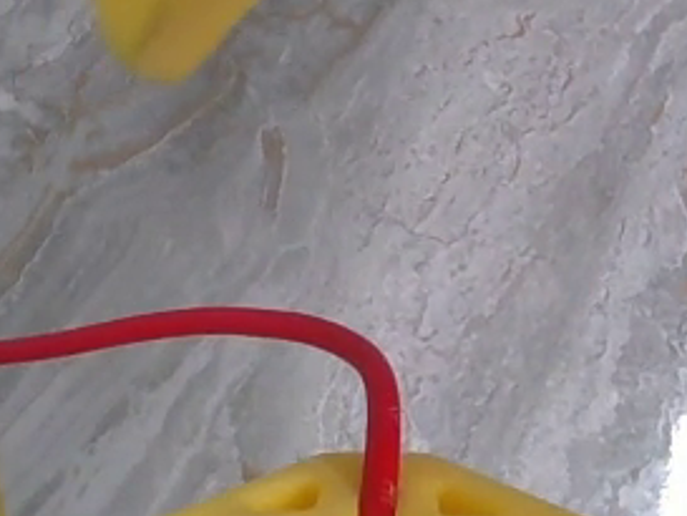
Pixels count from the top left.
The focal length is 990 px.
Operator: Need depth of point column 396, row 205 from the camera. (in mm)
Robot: 255 mm
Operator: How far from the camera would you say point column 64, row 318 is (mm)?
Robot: 229 mm
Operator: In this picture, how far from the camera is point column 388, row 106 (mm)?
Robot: 268 mm
